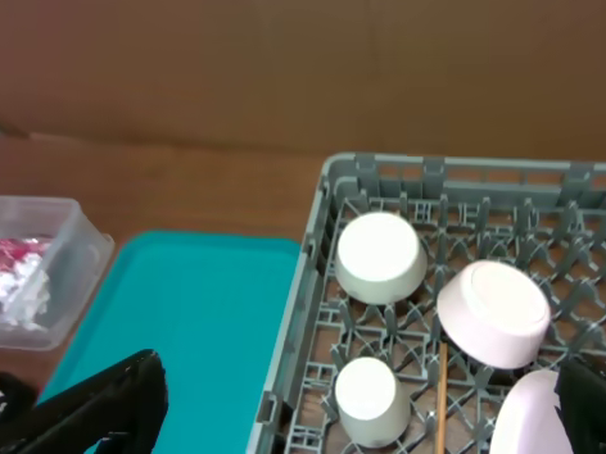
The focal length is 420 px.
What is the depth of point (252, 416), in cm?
49.3
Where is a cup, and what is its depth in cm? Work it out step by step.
Pixel: (492, 304)
Opposite edges: (457, 275), (536, 354)
Size in pixels = √((536 - 457)² + (354 - 275)²) = 112 px
Real size ≈ 10.8 cm
Depth = focal length × real size / size in pixels = 420 × 10.8 / 112 = 40.5 cm
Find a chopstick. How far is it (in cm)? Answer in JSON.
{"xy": [441, 435], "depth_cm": 44.1}
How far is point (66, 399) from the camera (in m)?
0.068
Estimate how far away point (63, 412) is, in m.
0.065
